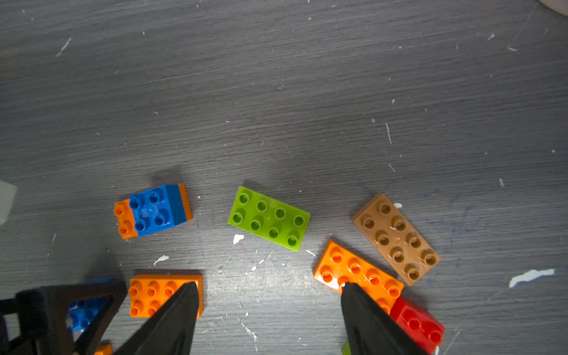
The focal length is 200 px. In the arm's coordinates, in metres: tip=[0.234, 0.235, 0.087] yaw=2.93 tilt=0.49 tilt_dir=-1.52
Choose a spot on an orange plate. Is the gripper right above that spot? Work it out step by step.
Orange plate: pixel (356, 272)
Going straight down, the gripper lands at: (288, 247)
Offset right in the picture ≈ 0.053 m
Offset up in the picture ≈ -0.017 m
Picture right, in the arm's axes = (cos(yaw), sin(yaw)) = (cos(2.93), sin(2.93)) = (-0.978, 0.210)
Picture up, in the arm's axes = (-sin(yaw), cos(yaw)) = (-0.210, -0.978)
Move = offset right × picture right + offset up × picture up = 0.053 × (-0.978, 0.210) + (-0.017) × (-0.210, -0.978) = (-0.048, 0.028) m
Goal = tip + move = (0.234, 0.235) + (-0.048, 0.028) = (0.186, 0.263) m
Distance to move = √((-0.048)² + 0.028²) = 0.056 m
Lined up (within 0.02 m)? 0.056 ≥ 0.02, so no
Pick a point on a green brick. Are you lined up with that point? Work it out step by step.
Green brick: pixel (268, 219)
Going straight down, the gripper lands at: (288, 247)
Offset right in the picture ≈ -0.017 m
Offset up in the picture ≈ 0.020 m
Picture right, in the arm's axes = (cos(yaw), sin(yaw)) = (cos(2.93), sin(2.93)) = (-0.978, 0.210)
Picture up, in the arm's axes = (-sin(yaw), cos(yaw)) = (-0.210, -0.978)
Move = offset right × picture right + offset up × picture up = -0.017 × (-0.978, 0.210) + 0.020 × (-0.210, -0.978) = (0.012, -0.023) m
Goal = tip + move = (0.234, 0.235) + (0.012, -0.023) = (0.246, 0.212) m
Distance to move = √(0.012² + (-0.023)²) = 0.026 m
Lined up (within 0.02 m)? 0.026 ≥ 0.02, so no
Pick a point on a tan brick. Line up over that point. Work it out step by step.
Tan brick: pixel (396, 238)
Going straight down, the gripper lands at: (288, 247)
Offset right in the picture ≈ 0.083 m
Offset up in the picture ≈ 0.009 m
Picture right, in the arm's axes = (cos(yaw), sin(yaw)) = (cos(2.93), sin(2.93)) = (-0.978, 0.210)
Picture up, in the arm's axes = (-sin(yaw), cos(yaw)) = (-0.210, -0.978)
Move = offset right × picture right + offset up × picture up = 0.083 × (-0.978, 0.210) + 0.009 × (-0.210, -0.978) = (-0.083, 0.009) m
Goal = tip + move = (0.234, 0.235) + (-0.083, 0.009) = (0.151, 0.244) m
Distance to move = √((-0.083)² + 0.009²) = 0.083 m
Lined up to begin with (within 0.02 m)? 0.083 ≥ 0.02, so no
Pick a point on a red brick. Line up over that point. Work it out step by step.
Red brick: pixel (418, 322)
Going straight down, the gripper lands at: (288, 247)
Offset right in the picture ≈ 0.093 m
Offset up in the picture ≈ -0.044 m
Picture right, in the arm's axes = (cos(yaw), sin(yaw)) = (cos(2.93), sin(2.93)) = (-0.978, 0.210)
Picture up, in the arm's axes = (-sin(yaw), cos(yaw)) = (-0.210, -0.978)
Move = offset right × picture right + offset up × picture up = 0.093 × (-0.978, 0.210) + (-0.044) × (-0.210, -0.978) = (-0.082, 0.063) m
Goal = tip + move = (0.234, 0.235) + (-0.082, 0.063) = (0.152, 0.298) m
Distance to move = √((-0.082)² + 0.063²) = 0.103 m
Lined up to begin with (within 0.02 m)? 0.103 ≥ 0.02, so no
